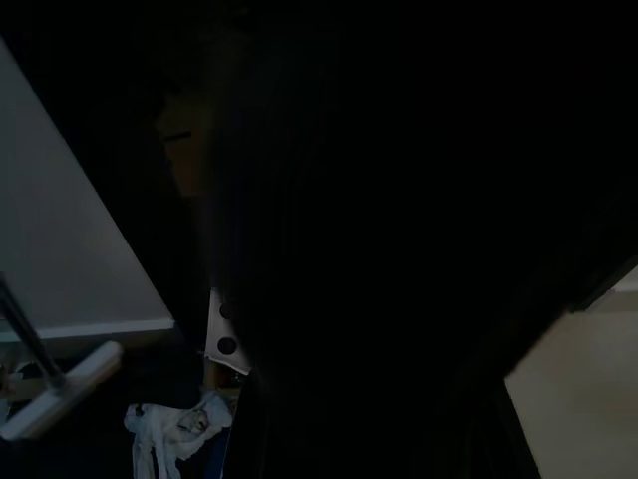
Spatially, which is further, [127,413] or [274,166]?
[127,413]

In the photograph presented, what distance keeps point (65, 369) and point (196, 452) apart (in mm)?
322

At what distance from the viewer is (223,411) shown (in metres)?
0.68

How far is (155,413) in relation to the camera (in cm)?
69.5

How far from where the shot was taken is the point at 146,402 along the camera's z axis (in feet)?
2.35

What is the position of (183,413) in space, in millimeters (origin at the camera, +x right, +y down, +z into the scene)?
(-223, 304, 686)

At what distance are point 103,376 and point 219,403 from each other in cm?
24.7

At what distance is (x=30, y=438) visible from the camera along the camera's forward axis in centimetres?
70.1

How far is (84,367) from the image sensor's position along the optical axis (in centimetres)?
75.6

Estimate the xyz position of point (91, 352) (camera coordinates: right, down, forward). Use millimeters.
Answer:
(-429, 224, 772)

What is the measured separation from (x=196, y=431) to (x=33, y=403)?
31.1 centimetres

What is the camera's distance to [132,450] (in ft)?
2.23

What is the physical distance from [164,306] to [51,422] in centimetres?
29.5

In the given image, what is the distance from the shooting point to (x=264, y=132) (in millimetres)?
78

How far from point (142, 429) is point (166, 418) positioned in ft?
0.16

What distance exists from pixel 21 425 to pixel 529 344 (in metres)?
0.89

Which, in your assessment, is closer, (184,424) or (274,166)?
(274,166)

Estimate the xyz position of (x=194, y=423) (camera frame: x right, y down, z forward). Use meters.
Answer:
(-0.202, 0.318, 0.680)

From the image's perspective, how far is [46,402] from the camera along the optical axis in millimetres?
725

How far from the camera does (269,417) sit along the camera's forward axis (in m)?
0.07
